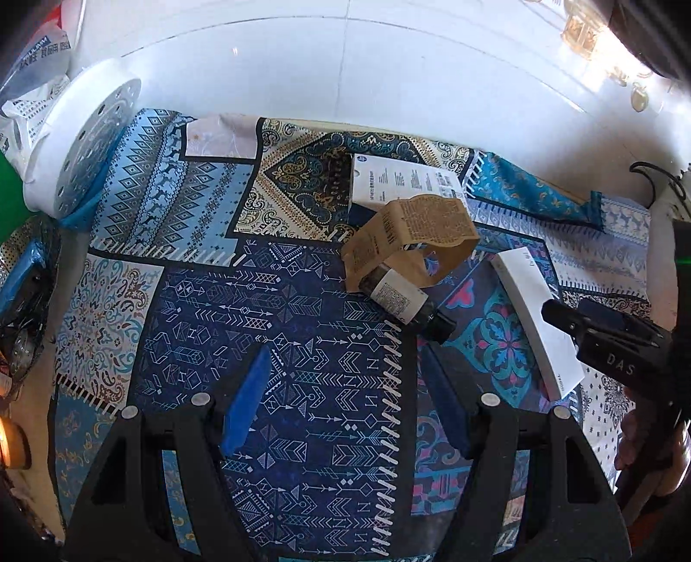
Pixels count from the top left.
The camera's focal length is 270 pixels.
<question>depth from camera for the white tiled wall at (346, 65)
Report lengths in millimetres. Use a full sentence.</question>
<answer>Seen from the camera, the white tiled wall at (346, 65) lies at a depth of 209 millimetres.</answer>
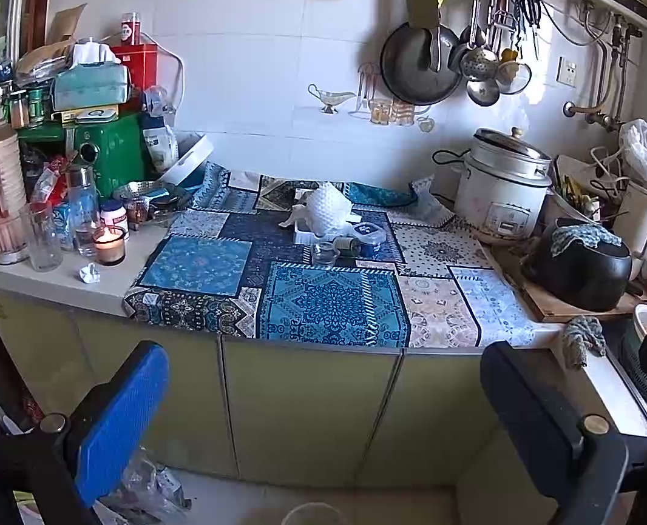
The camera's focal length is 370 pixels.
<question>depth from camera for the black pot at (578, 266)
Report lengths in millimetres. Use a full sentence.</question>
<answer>Seen from the camera, the black pot at (578, 266) lies at a depth of 619 millimetres.</answer>
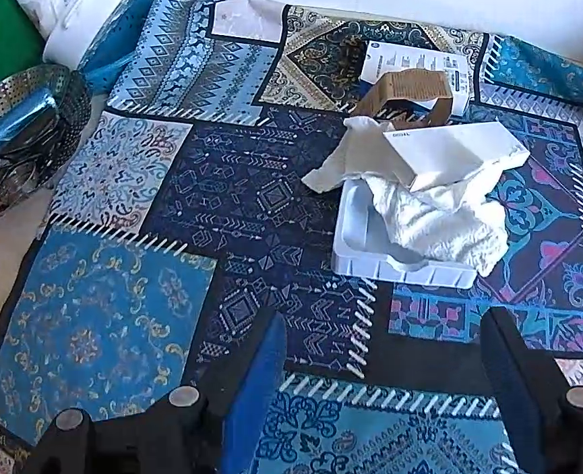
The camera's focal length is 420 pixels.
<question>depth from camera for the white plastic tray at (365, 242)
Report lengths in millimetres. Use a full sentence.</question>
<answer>Seen from the camera, the white plastic tray at (365, 242) lies at a depth of 301 millimetres.</answer>
